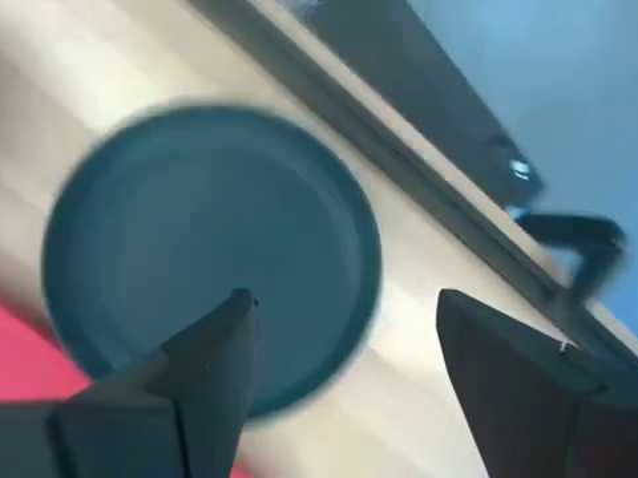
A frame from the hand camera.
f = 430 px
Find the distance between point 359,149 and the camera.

28.1 centimetres

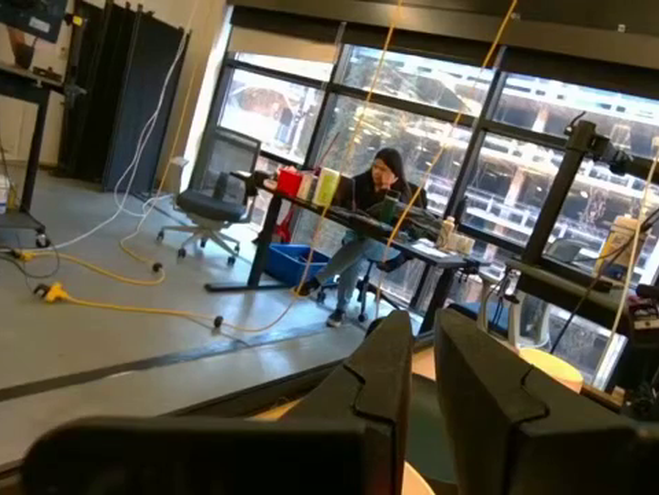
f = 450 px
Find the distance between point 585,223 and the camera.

310.5 centimetres

